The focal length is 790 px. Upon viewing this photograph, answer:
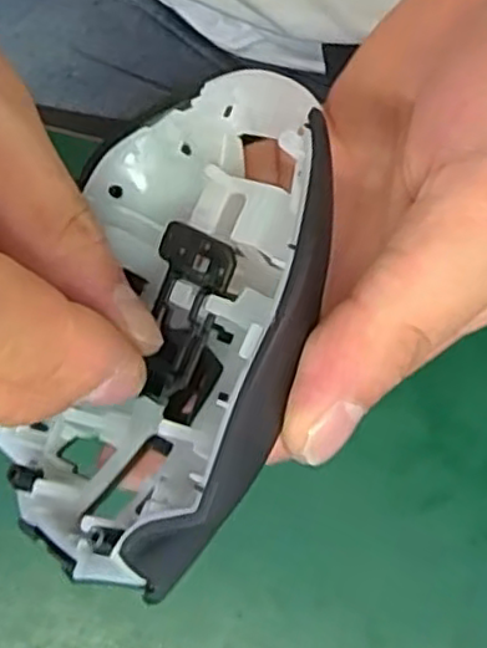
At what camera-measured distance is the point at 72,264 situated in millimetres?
170

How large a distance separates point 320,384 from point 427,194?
0.044m

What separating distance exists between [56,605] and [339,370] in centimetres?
21.1

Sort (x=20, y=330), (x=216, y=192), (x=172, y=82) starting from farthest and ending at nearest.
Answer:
(x=172, y=82) > (x=216, y=192) > (x=20, y=330)

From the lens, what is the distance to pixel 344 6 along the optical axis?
340mm

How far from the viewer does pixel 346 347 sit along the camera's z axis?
0.159 meters

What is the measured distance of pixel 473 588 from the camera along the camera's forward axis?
0.312m

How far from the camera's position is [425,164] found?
0.164 metres

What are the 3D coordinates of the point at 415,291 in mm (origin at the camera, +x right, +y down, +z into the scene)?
(34, -7, 157)

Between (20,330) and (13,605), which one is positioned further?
(13,605)

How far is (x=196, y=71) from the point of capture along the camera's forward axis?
455 millimetres

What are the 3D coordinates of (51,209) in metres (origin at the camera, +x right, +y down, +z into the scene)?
(-0.042, -0.025, 0.171)

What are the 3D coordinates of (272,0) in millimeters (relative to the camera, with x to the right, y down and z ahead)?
(13, -144, 342)

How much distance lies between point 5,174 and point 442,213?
9.2 centimetres

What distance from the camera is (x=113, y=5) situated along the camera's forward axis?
436 mm

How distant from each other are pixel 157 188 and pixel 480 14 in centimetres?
8.8

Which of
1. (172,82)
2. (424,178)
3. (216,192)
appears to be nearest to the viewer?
(424,178)

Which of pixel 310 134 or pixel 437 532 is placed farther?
pixel 437 532

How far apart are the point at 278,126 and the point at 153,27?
294mm

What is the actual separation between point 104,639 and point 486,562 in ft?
0.493

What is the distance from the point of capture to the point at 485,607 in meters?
0.310

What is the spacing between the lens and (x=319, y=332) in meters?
0.162

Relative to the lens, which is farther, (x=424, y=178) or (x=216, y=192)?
(x=216, y=192)
